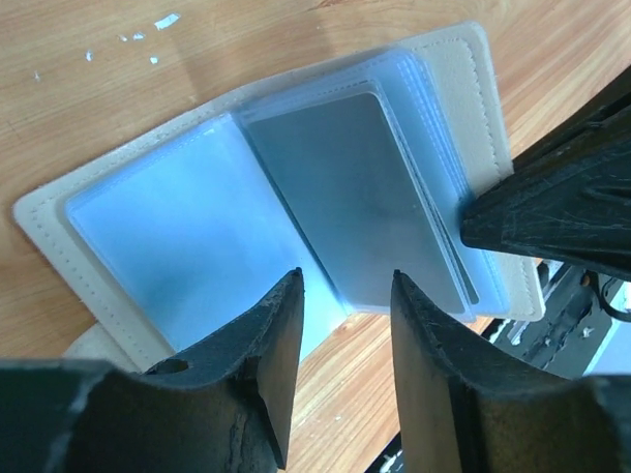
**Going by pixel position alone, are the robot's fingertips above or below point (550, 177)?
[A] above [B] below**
B

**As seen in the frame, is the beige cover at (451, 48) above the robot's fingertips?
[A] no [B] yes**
B

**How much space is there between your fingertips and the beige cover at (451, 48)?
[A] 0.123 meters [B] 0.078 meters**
B

